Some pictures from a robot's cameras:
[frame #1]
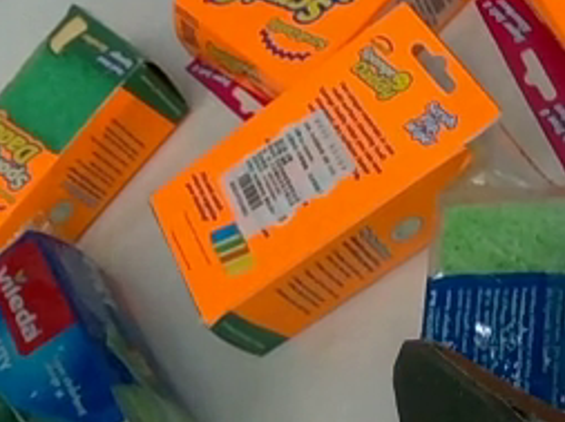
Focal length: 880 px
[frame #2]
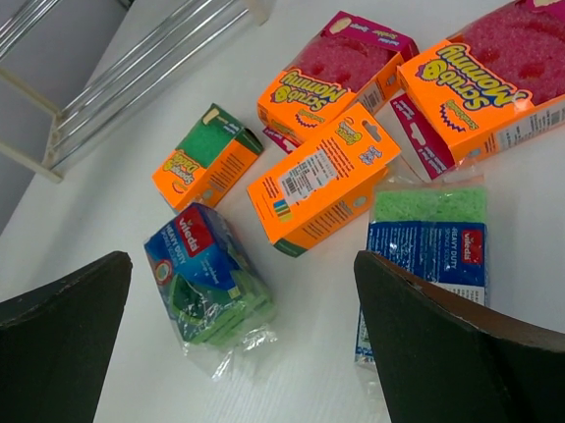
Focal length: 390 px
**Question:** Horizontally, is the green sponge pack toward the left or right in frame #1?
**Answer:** right

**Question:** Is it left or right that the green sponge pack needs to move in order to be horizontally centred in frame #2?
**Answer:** left

